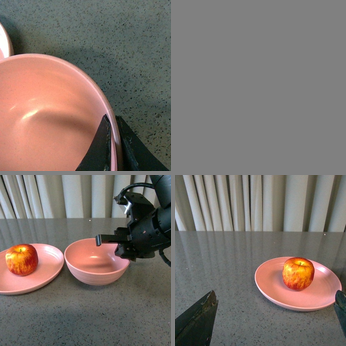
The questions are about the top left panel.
Q: Give the depth of the bowl near (x=35, y=118) relative to the camera. Roughly is fine.
A: 15 centimeters
Q: Where along the depth axis is the point at (x=152, y=136), counting from the camera? Roughly is fine.
A: 14 centimeters
Q: How much distance separates the camera from the point at (x=122, y=73)? Roughly is fine.
A: 16 centimeters
Q: What is the distance between the camera and the point at (x=103, y=45)? Roughly is fine.
A: 18 centimeters
Q: What is the distance between the camera and the point at (x=145, y=102)? Roughly is fine.
A: 15 centimeters
Q: Are the camera and the point at (x=62, y=7) separated by more than 17 centimeters? Write 1 for yes and 0 for no.
A: 1
